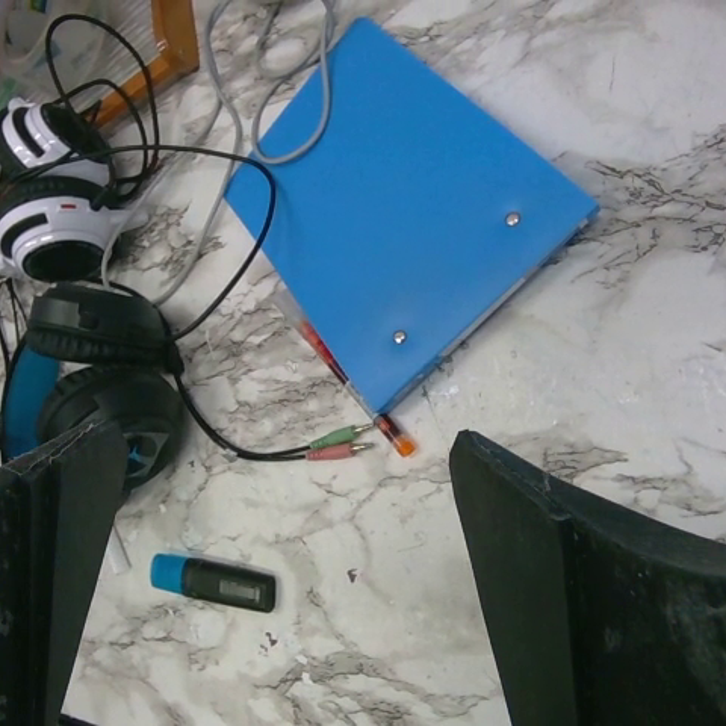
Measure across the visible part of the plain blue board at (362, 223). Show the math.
True size: about 15.7 cm
Edge pixels: (292, 291), (482, 111)
Size in the image = sqrt((482 - 292)^2 + (291 - 111)^2) = 262 px
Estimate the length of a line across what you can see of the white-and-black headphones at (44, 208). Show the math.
True size: about 14.2 cm
Edge pixels: (35, 279), (58, 105)
Size in the image = sqrt((58 - 35)^2 + (279 - 105)^2) = 176 px
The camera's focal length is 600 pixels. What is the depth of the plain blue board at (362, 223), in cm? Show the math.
Depth = focal length * true size / size in the image = 600 * 15.7 / 262 = 36.0 cm
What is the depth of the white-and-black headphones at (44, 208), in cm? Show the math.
Depth = focal length * true size / size in the image = 600 * 14.2 / 176 = 48.4 cm
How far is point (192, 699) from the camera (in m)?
0.428
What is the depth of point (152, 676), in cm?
45.3
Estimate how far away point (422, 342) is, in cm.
33.4
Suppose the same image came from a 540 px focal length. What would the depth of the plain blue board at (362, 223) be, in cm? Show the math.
Depth = focal length * true size / size in the image = 540 * 15.7 / 262 = 32.4 cm
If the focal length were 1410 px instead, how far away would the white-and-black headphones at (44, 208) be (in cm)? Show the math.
Depth = focal length * true size / size in the image = 1410 * 14.2 / 176 = 113.8 cm
